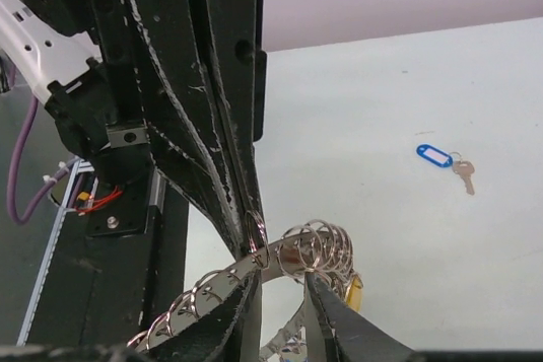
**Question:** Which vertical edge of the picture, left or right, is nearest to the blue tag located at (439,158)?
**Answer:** right

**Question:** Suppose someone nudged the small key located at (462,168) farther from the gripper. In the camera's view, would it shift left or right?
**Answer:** right

